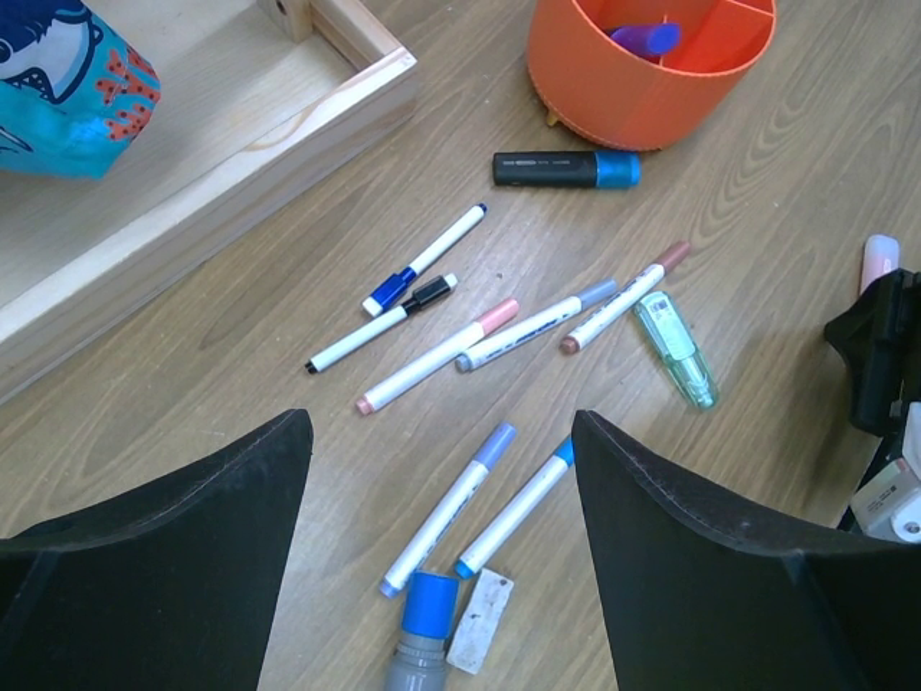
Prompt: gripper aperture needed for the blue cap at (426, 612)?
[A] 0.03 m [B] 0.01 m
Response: [A]

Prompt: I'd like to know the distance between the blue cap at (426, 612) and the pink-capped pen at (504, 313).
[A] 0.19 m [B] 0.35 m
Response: [A]

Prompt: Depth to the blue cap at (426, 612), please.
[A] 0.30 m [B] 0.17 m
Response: [A]

